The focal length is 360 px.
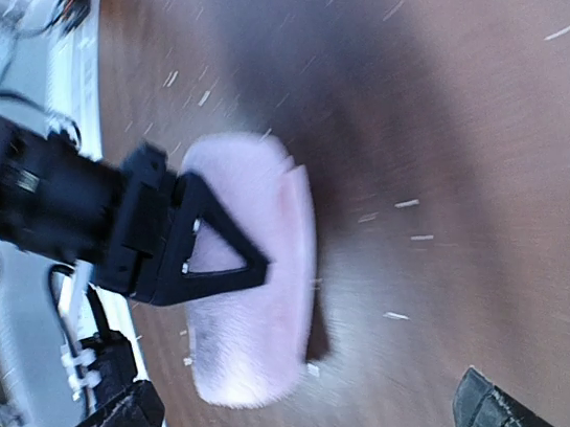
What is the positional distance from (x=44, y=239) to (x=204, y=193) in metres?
0.083

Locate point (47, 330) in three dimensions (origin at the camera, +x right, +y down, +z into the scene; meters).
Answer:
(-0.343, 0.165, 0.413)

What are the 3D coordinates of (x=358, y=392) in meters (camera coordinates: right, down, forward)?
(0.047, 0.118, 0.210)

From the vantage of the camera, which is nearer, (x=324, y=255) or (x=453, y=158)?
(x=453, y=158)

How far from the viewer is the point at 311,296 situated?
229 millimetres

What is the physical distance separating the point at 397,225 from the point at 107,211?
0.521 feet

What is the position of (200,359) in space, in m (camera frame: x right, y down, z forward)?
(-0.054, 0.091, 0.206)

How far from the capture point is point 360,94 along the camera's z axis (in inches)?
8.61

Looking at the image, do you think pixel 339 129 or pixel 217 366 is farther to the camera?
pixel 339 129

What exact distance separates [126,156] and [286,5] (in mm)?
208

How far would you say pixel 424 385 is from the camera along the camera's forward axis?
0.190m

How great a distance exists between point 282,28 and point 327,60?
51 millimetres

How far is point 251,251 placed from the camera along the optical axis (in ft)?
0.666

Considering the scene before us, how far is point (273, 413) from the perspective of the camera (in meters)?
0.239

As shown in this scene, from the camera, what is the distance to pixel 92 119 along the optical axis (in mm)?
370

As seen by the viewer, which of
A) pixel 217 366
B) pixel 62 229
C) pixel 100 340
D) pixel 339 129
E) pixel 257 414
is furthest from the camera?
pixel 257 414

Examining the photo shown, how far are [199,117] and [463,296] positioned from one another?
9.38 inches

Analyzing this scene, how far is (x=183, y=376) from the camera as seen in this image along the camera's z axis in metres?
0.283

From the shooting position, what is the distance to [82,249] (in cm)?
14.8

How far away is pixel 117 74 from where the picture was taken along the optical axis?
0.351 metres

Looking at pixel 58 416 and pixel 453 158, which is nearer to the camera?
pixel 453 158

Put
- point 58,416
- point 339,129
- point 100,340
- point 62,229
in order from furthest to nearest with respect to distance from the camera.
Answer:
point 58,416, point 339,129, point 100,340, point 62,229

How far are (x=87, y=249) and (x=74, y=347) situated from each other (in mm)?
48
